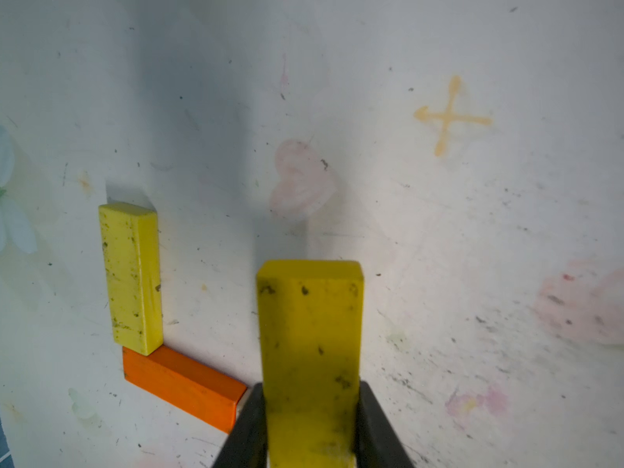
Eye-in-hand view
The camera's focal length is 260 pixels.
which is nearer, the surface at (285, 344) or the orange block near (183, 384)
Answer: the surface at (285, 344)
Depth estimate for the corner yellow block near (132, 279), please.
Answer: 15.3 cm
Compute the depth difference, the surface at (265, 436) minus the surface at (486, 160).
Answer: -2.2 cm
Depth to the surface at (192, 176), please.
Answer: 14.2 cm
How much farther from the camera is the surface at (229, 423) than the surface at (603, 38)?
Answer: 7.1 cm
